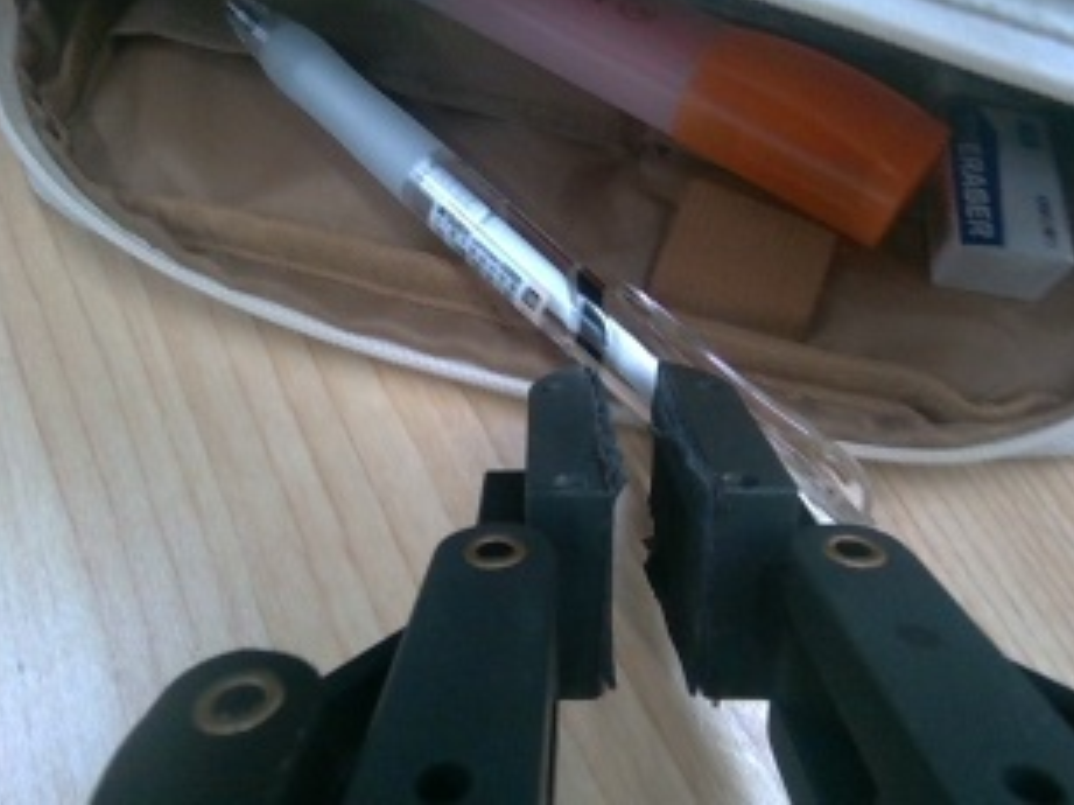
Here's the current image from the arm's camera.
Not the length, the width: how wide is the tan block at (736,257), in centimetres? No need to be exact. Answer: Probably around 3 cm.
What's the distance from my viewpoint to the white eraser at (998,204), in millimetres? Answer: Close to 122 mm.
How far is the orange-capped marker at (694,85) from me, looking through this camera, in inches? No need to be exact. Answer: 5 in or so.
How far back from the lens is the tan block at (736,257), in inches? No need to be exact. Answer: Estimated at 5 in.
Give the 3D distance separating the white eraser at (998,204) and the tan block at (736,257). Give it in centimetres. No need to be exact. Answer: Straight line: 4 cm.
